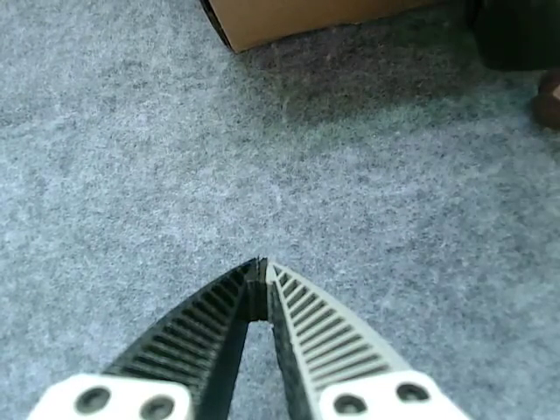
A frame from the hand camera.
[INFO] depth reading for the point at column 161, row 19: 0.158 m
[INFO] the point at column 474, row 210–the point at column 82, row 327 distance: 0.140 m
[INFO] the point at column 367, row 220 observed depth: 0.134 m
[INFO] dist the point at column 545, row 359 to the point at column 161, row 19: 0.180 m
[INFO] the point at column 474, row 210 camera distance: 0.130 m
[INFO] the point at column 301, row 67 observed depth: 0.147 m
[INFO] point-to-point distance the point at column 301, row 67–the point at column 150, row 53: 0.060 m
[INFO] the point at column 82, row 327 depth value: 0.140 m
